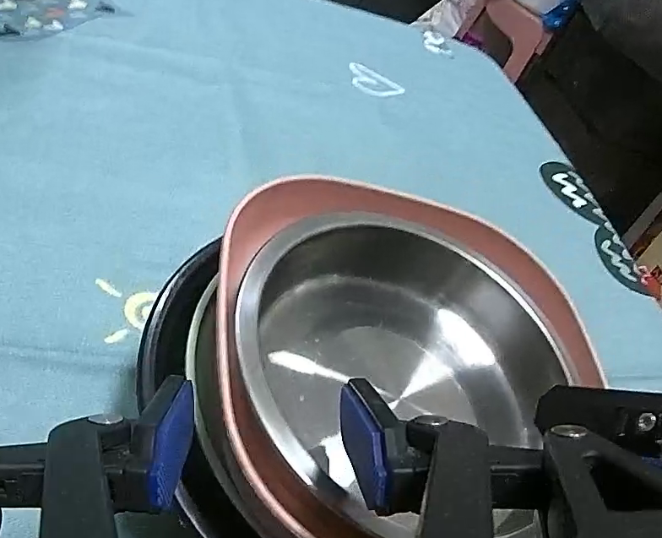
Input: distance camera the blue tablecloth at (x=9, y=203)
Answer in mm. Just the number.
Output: 255
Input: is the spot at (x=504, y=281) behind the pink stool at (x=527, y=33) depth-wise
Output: Nope.
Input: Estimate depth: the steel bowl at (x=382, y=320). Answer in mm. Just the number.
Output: 210
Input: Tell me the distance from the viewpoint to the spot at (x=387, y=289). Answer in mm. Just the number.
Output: 211
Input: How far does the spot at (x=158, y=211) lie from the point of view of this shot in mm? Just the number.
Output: 291
